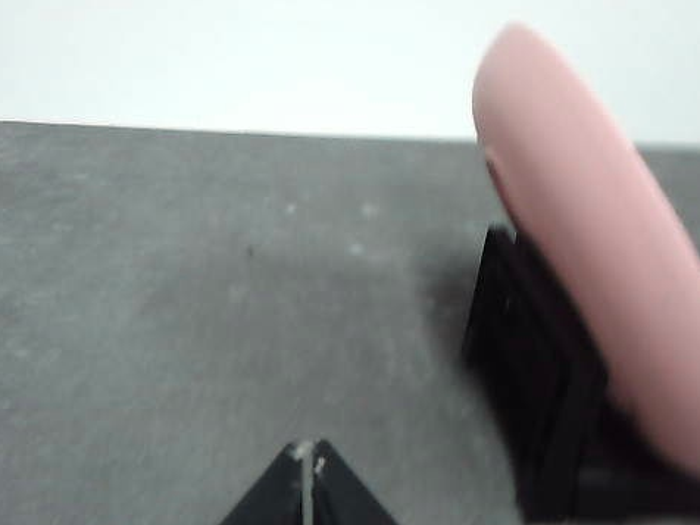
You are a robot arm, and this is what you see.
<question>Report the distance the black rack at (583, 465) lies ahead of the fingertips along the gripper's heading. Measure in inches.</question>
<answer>5.0 inches</answer>
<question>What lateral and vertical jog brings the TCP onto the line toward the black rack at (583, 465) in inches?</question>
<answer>Right: 4.3 inches, down: 3.4 inches</answer>
